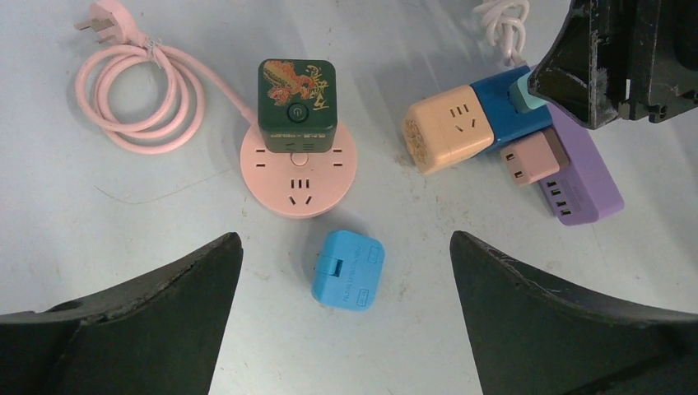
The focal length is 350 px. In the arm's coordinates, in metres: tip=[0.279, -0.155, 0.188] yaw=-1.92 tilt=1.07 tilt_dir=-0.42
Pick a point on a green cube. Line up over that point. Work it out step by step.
Green cube: at (297, 102)
Spot straight below the gripper: (323, 252)
Error right in the picture ≈ -0.024 m
Error up in the picture ≈ 0.103 m
Picture right, in the arm's axes = (cos(yaw), sin(yaw)) = (cos(-1.92), sin(-1.92)) = (-0.342, -0.940)
Picture up, in the arm's axes = (-sin(yaw), cos(yaw)) = (0.940, -0.342)
Move = error right * picture right + error up * picture up = -0.024 * (-0.342, -0.940) + 0.103 * (0.940, -0.342) = (0.105, -0.013) m
New position = tip + move = (0.279, -0.155) + (0.105, -0.013) = (0.384, -0.168) m
Distance to move = sqrt(0.105^2 + (-0.013)^2) = 0.106 m
Lined up before moving (within 0.02 m)? 0.106 >= 0.02, so no
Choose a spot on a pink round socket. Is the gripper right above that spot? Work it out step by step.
Pink round socket: at (281, 193)
Spot straight below the gripper: (323, 252)
Error right in the picture ≈ -0.037 m
Error up in the picture ≈ 0.049 m
Picture right, in the arm's axes = (cos(yaw), sin(yaw)) = (cos(-1.92), sin(-1.92)) = (-0.342, -0.940)
Picture up, in the arm's axes = (-sin(yaw), cos(yaw)) = (0.940, -0.342)
Move = error right * picture right + error up * picture up = -0.037 * (-0.342, -0.940) + 0.049 * (0.940, -0.342) = (0.059, 0.018) m
New position = tip + move = (0.279, -0.155) + (0.059, 0.018) = (0.338, -0.137) m
Distance to move = sqrt(0.059^2 + 0.018^2) = 0.062 m
Lined up (within 0.02 m)? 0.062 >= 0.02, so no
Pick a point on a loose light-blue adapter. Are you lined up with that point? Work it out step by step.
Loose light-blue adapter: at (347, 270)
Spot straight below the gripper: (323, 252)
Error right in the picture ≈ 0.020 m
Error up in the picture ≈ -0.015 m
Picture right, in the arm's axes = (cos(yaw), sin(yaw)) = (cos(-1.92), sin(-1.92)) = (-0.342, -0.940)
Picture up, in the arm's axes = (-sin(yaw), cos(yaw)) = (0.940, -0.342)
Move = error right * picture right + error up * picture up = 0.020 * (-0.342, -0.940) + (-0.015) * (0.940, -0.342) = (-0.021, -0.014) m
New position = tip + move = (0.279, -0.155) + (-0.021, -0.014) = (0.258, -0.169) m
Distance to move = sqrt((-0.021)^2 + (-0.014)^2) = 0.025 m
Lined up (within 0.02 m)? 0.025 >= 0.02, so no
